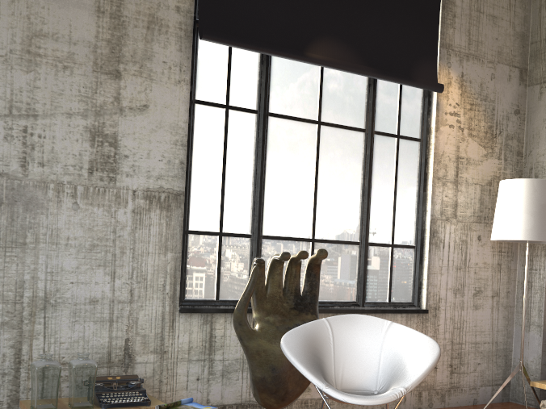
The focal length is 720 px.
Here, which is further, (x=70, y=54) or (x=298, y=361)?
(x=70, y=54)

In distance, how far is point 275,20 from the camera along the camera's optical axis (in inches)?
238

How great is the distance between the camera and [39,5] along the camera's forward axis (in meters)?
5.17

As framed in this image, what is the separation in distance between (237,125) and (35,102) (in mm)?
1600

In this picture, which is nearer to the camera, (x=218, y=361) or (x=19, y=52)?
(x=19, y=52)

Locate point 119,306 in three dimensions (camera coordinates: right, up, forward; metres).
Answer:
(-1.13, -0.76, 5.34)

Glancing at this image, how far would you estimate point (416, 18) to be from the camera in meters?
6.77

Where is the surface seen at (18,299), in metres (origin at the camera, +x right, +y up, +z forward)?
(-1.74, -0.66, 5.01)

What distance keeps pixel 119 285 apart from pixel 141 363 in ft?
2.04

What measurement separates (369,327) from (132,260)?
72.2 inches

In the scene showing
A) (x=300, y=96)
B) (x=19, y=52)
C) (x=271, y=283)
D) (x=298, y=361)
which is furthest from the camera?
(x=300, y=96)

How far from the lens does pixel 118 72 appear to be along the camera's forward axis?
17.8 feet

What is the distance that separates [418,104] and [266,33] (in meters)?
1.78

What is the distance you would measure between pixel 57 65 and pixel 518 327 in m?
5.10

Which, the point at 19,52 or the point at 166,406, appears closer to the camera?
the point at 166,406

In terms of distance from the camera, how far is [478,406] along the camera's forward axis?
694cm

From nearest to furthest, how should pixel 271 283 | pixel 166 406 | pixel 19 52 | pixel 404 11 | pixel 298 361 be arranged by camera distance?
1. pixel 166 406
2. pixel 298 361
3. pixel 19 52
4. pixel 271 283
5. pixel 404 11

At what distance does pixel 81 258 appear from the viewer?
5224mm

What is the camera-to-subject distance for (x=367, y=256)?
656 cm

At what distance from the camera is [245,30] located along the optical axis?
19.4ft

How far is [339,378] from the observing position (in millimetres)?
4840

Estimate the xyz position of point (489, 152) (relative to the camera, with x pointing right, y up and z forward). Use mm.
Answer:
(2199, 528, 7228)

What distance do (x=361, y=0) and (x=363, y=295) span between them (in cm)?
264
